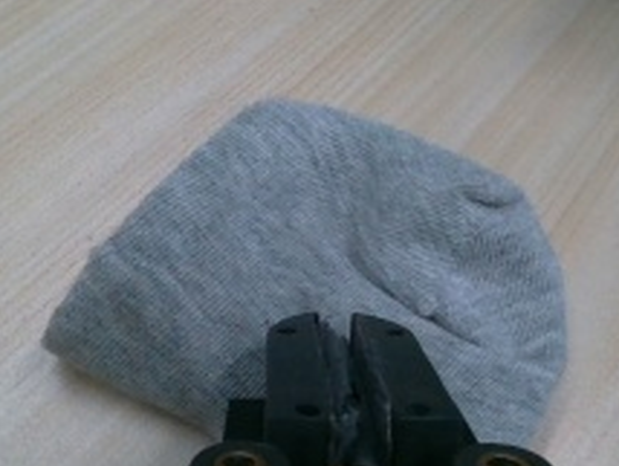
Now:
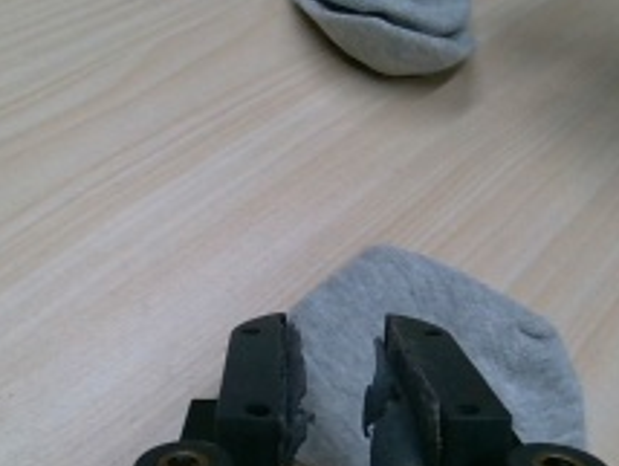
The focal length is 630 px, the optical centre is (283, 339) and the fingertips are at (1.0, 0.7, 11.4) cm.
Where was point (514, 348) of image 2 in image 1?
[461, 225]
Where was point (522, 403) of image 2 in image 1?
[475, 301]
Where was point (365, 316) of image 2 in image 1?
[246, 207]
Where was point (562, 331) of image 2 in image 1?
[534, 196]
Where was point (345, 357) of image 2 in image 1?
[221, 273]
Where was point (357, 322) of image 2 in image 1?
[233, 217]
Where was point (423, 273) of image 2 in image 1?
[330, 133]
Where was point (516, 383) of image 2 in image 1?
[466, 274]
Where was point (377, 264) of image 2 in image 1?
[261, 129]
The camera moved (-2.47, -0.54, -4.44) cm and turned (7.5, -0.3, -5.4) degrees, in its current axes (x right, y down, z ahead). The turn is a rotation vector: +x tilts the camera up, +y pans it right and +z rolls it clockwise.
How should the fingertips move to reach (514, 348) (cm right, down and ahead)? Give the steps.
Match in image 1: (461, 225)
Lens distortion: small
Corrected for the turn = (461, 225) rotated by (-7.5, 0.3, 5.4) degrees = (468, 326)
Parallax in x = 468 − 514 = -46 px
Pixels from centre = 468 − 283 = 185 px
Depth = (focal length × move right − pixels from centre × move ahead) ÷ parallax = (630 × (-2.47) − 185 × (-4.44)) ÷ (-46) = (-1556.1 − (-821.4)) ÷ (-46) = -734.7 ÷ (-46) = 16.0 cm
Right of the camera = (x − centre x) × depth ÷ focal length = (514 − 283) × 16.0 ÷ 630 = 5.9 cm
Down from the camera = (y − centre y) × depth ÷ focal length = (348 − 339) × 16.0 ÷ 630 = 0.2 cm
From the fingertips = (right, down, depth) − fingertips = (5.9, 0.2, 16.0) − (1.0, 0.7, 11.4) = (4.9, -0.5, 4.6) cm
Between the fingers? no
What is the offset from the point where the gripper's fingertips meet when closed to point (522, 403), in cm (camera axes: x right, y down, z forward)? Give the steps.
Match in image 1: (475, 301)
Lens distortion: small
Corrected for the turn = (475, 301) rotated by (-7.5, 0.3, 5.4) degrees = (478, 402)
Parallax in x = 478 − 522 = -44 px
Pixels from centre = 478 − 283 = 195 px
Depth = (focal length × move right − pixels from centre × move ahead) ÷ parallax = (630 × (-2.47) − 195 × (-4.44)) ÷ (-44) = (-1556.1 − (-865.8)) ÷ (-44) = -690.3 ÷ (-44) = 15.7 cm
Right of the camera = (x − centre x) × depth ÷ focal length = (522 − 283) × 15.7 ÷ 630 = 6.0 cm
Down from the camera = (y − centre y) × depth ÷ focal length = (403 − 339) × 15.7 ÷ 630 = 1.6 cm
From the fingertips = (right, down, depth) − fingertips = (6.0, 1.6, 15.7) − (1.0, 0.7, 11.4) = (5.0, 0.9, 4.3) cm
Between the fingers? no
